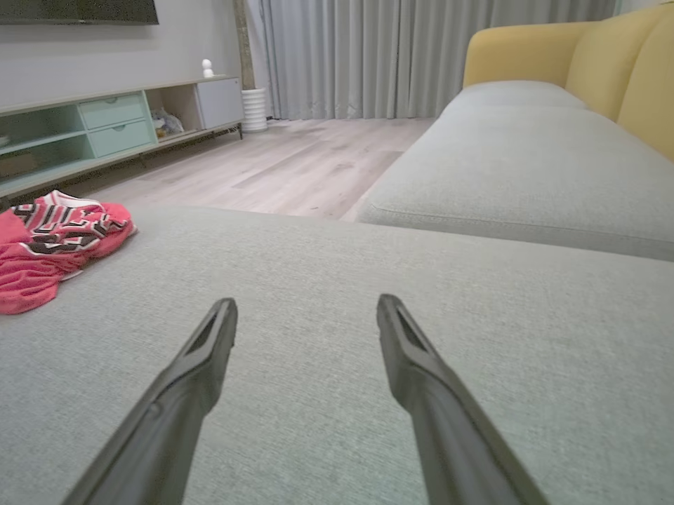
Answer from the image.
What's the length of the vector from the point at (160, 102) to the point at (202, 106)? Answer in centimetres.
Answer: 33.7 centimetres.
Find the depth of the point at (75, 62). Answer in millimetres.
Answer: 2006 millimetres.
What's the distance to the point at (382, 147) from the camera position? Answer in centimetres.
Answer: 250.9 centimetres.
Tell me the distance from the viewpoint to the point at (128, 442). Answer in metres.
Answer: 0.055 metres.
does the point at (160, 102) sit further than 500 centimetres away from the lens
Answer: No.
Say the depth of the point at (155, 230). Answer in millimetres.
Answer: 440 millimetres.
